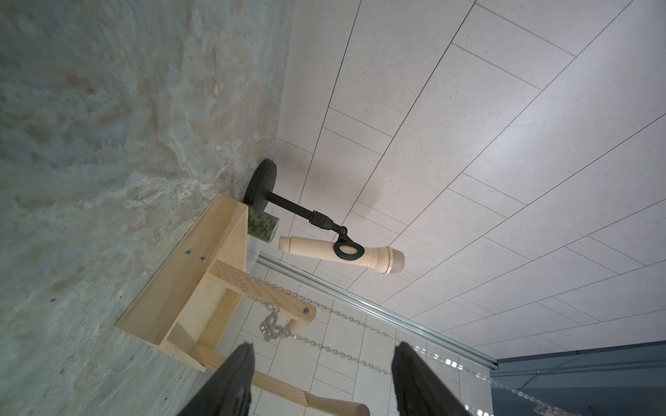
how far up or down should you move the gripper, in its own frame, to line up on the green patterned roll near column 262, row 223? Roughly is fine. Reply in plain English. For the arm to point straight at the green patterned roll near column 262, row 223, its up/down shift in the gripper frame is 3 inches down.
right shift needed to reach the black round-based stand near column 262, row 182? No.
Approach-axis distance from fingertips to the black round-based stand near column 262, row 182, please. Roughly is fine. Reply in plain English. In the pointing direction, the distance still to close between the jaws and the black round-based stand near column 262, row 182 is 11 inches.
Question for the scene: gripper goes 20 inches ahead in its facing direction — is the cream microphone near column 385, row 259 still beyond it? No.
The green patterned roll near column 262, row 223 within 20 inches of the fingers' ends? Yes.
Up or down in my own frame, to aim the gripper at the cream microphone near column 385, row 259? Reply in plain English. To aim directly at the cream microphone near column 385, row 259, the end effector must shift, in its own frame, down.
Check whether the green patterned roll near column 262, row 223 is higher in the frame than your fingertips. Yes.
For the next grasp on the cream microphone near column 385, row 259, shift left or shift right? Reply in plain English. Relative to my fingers, the cream microphone near column 385, row 259 is on my right.
